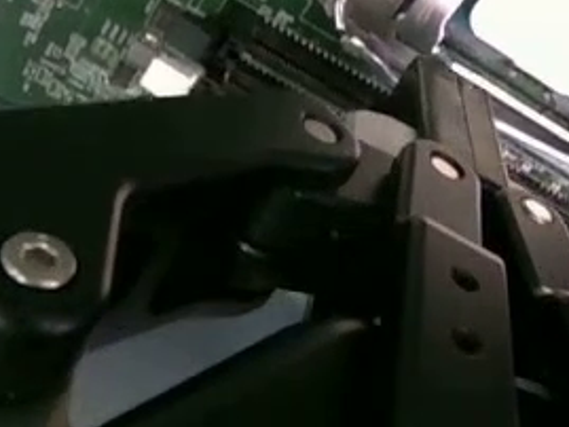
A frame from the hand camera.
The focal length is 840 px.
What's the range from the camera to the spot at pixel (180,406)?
7.6 centimeters

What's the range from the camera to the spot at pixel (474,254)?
10.1 centimeters

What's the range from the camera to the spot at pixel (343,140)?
11.7 centimeters

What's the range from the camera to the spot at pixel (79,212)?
8.5 centimeters

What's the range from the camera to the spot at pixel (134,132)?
9.9 centimeters

